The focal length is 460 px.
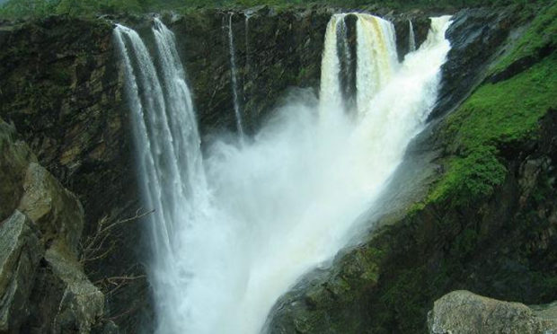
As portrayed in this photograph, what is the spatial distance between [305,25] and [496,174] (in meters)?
11.9

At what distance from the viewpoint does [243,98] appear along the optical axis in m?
20.3

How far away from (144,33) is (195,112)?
12.3ft

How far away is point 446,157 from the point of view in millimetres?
14000

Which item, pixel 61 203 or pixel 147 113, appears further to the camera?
pixel 147 113

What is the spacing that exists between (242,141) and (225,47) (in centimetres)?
429

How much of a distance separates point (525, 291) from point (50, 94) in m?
14.7

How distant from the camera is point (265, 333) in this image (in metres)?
12.1

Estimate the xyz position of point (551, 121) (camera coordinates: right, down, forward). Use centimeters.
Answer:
(794, -132, 1339)

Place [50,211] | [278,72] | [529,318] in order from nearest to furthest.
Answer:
[529,318] → [50,211] → [278,72]

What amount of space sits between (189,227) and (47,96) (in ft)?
23.1

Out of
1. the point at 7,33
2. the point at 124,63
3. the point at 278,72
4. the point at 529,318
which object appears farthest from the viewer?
the point at 278,72

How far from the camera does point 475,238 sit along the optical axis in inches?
499

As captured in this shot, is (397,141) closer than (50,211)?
No

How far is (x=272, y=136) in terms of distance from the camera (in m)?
21.5

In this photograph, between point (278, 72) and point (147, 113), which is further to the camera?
point (278, 72)

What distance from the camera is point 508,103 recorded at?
14258mm

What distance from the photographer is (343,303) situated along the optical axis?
11531 mm

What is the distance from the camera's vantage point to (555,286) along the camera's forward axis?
1298cm

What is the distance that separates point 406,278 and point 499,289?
299cm

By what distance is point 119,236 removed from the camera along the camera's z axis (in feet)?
52.6

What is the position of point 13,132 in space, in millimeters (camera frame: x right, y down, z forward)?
(-5829, -762, 10133)

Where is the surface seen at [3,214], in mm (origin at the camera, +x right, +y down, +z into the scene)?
(-4509, 772, 7531)
